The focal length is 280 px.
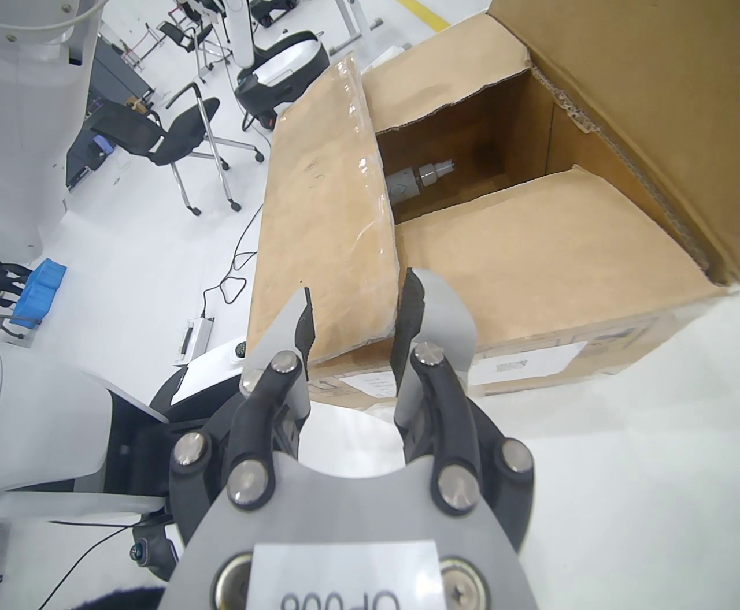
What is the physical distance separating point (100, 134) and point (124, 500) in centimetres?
168.2

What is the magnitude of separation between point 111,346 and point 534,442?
2358 mm

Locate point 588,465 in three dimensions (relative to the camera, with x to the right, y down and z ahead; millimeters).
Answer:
(178, 130, 199)

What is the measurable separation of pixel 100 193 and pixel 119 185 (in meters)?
0.486

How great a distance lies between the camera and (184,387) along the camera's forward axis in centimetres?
82.4

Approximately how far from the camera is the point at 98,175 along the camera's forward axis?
368.7 cm

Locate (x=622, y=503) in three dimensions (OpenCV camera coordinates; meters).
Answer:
(0.194, 0.151, 0.181)

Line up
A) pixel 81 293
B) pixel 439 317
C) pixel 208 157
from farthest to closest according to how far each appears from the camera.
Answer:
1. pixel 81 293
2. pixel 208 157
3. pixel 439 317

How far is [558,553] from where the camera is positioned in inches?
7.34

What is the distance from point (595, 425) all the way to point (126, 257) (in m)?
2.921

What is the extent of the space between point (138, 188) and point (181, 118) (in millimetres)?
1728

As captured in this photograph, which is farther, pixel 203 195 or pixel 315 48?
pixel 203 195

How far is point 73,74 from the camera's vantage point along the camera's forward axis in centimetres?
19.0

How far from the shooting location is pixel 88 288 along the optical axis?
231.6 cm

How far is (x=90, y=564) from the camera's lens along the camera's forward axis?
106.7 centimetres

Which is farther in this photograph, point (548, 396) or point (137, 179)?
point (137, 179)

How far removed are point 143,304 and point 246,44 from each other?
178.9cm

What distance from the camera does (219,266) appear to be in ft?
5.236

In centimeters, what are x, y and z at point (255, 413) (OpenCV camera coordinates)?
(-2.6, 3.0, 7.1)

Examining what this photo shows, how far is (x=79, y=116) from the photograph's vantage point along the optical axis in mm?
225

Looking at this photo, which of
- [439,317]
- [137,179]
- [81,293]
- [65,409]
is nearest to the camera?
[439,317]

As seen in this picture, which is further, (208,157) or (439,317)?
(208,157)

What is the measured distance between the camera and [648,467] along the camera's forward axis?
0.593ft
